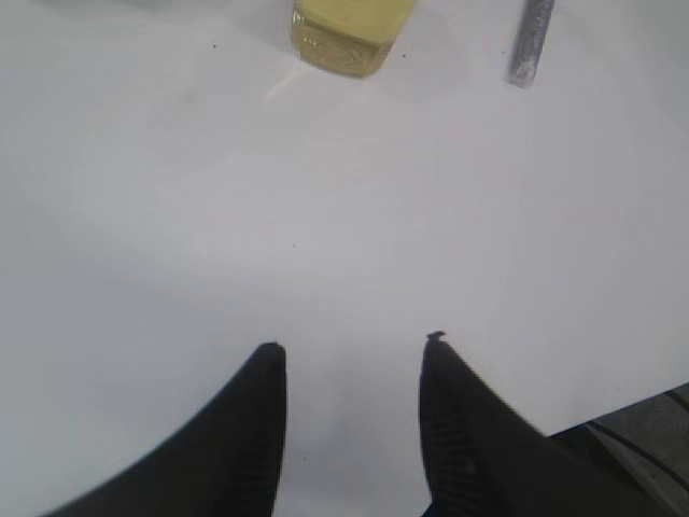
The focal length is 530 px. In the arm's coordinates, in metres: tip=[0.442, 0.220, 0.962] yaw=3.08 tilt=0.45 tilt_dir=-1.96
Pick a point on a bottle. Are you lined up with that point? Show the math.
Bottle: pixel (346, 37)
Going straight down, the gripper lands at: (298, 313)
Offset right in the image: about 0.021 m
Offset up in the image: about 0.152 m
Image right, in the arm's axes = (cos(yaw), sin(yaw)) = (cos(3.08), sin(3.08)) = (-0.998, 0.062)
Image up, in the arm's axes = (-sin(yaw), cos(yaw)) = (-0.062, -0.998)
Move = offset right * image right + offset up * image up = 0.021 * (-0.998, 0.062) + 0.152 * (-0.062, -0.998) = (-0.030, -0.150) m
Goal = tip + move = (0.442, 0.220) + (-0.030, -0.150) = (0.412, 0.070) m
Length of the move = sqrt((-0.030)^2 + (-0.150)^2) = 0.153 m
Lined up (within 0.02 m)? 0.153 >= 0.02, so no
